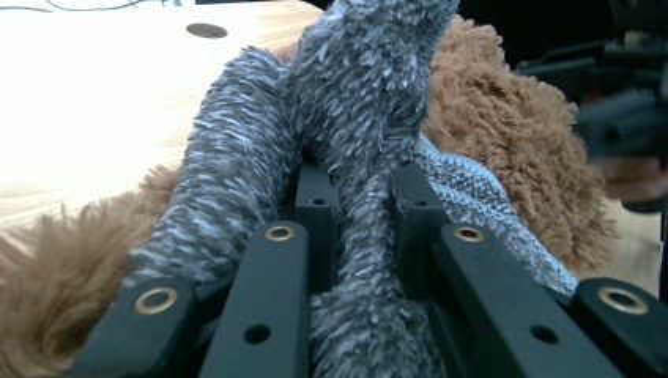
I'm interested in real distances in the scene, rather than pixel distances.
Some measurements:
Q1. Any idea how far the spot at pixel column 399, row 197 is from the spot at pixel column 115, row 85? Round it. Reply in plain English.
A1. From the spot at pixel column 399, row 197 to the spot at pixel column 115, row 85 it is 12 inches.

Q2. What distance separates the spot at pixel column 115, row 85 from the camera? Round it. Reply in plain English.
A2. In this image, the depth of the spot at pixel column 115, row 85 is roughly 12 inches.

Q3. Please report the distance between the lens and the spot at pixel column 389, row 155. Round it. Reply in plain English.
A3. The estimated depth of the spot at pixel column 389, row 155 from the camera is 4 inches.

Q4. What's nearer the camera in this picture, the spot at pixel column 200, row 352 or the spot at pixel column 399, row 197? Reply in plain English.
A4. Of the spot at pixel column 200, row 352 and the spot at pixel column 399, row 197, the one in front from the camera's view is the spot at pixel column 200, row 352.

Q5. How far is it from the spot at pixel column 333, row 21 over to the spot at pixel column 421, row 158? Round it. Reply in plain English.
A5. Straight-line distance, the spot at pixel column 333, row 21 to the spot at pixel column 421, row 158: 2 inches.

